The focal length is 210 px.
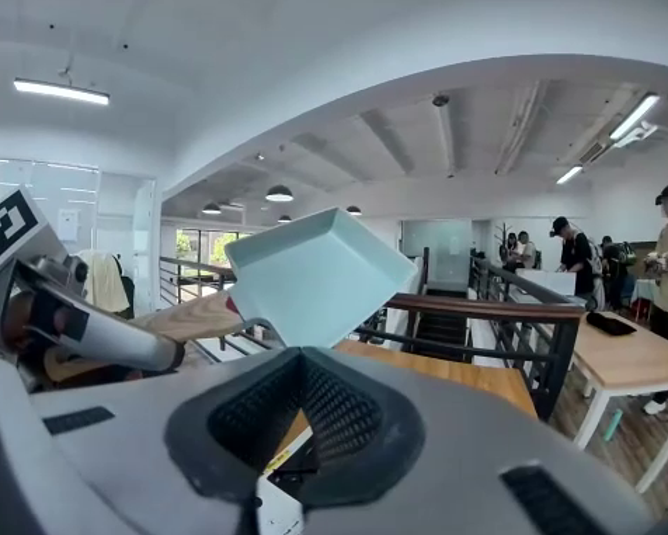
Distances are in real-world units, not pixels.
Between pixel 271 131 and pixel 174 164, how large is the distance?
2384mm

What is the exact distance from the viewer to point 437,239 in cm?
639.6

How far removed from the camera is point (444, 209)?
5.667m

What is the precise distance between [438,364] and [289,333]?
837 mm

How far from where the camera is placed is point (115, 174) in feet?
6.634

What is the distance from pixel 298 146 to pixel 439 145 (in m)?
3.180

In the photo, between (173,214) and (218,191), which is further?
(218,191)

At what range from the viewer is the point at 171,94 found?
200.0 centimetres

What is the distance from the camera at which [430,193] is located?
5.723 metres

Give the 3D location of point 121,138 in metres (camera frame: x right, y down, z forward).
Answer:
(-3.198, -1.887, 1.882)

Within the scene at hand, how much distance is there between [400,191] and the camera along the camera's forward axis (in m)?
6.043

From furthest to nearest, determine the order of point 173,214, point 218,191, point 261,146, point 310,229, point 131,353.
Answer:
point 218,191 → point 173,214 → point 261,146 → point 310,229 → point 131,353

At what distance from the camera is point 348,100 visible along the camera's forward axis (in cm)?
105.2

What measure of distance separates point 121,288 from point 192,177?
195.3cm

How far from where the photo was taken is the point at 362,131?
3.749 metres

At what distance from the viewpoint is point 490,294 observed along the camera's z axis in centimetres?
296.3

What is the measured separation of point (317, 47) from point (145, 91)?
2.881 meters

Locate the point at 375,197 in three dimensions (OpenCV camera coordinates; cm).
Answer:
(133.0, -216.5, 636.9)

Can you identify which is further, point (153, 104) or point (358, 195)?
point (358, 195)

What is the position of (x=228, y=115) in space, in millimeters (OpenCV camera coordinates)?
(-1088, -1582, 1699)

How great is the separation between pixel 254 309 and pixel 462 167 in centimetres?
666.4

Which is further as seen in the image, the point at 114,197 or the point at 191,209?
the point at 191,209

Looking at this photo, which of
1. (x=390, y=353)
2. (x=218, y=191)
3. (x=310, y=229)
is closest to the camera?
(x=310, y=229)
